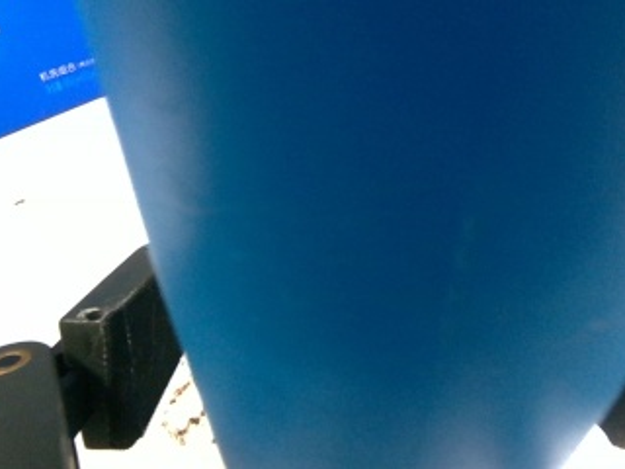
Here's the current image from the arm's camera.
Query: How far does the camera sit from point <45, 155>?
A: 14.1 cm B: 26.9 cm
Result: B: 26.9 cm
Query: How far does the camera sit from point <79, 202>?
A: 13.1 cm B: 7.5 cm C: 40.1 cm D: 23.0 cm
Result: D: 23.0 cm
Query: How far does the camera sit from point <100, 376>?
A: 1.6 cm B: 13.0 cm C: 3.3 cm D: 6.5 cm
Result: D: 6.5 cm
Query: How far does the camera sit from point <69, 266>?
A: 48.7 cm B: 77.4 cm C: 30.6 cm D: 19.2 cm
Result: D: 19.2 cm
Query: How far does the camera sit from point <84, 100>?
A: 32.1 cm B: 16.6 cm
Result: A: 32.1 cm
Query: How far does the camera sit from point <106, 425>?
A: 13.8 cm B: 6.8 cm
Result: B: 6.8 cm
Query: what depth is point <6, 403> at
A: 5.4 cm B: 2.9 cm C: 10.1 cm D: 1.5 cm
Result: A: 5.4 cm
